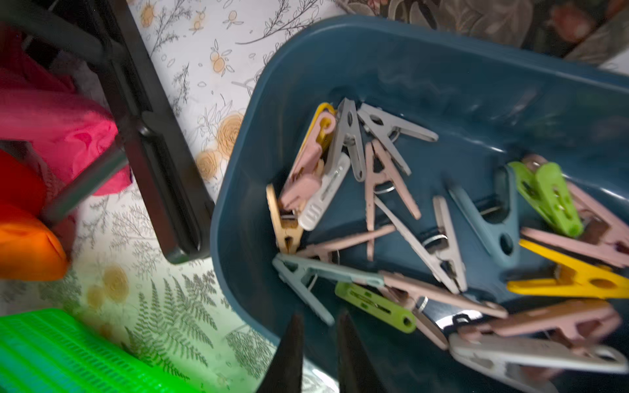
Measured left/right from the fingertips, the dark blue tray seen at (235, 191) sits 2.0 inches to the left.
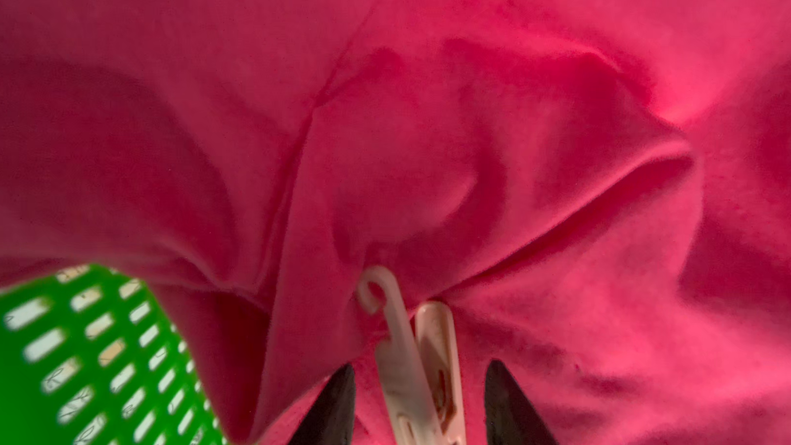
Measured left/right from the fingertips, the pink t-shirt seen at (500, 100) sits 0.8 inches to the right.
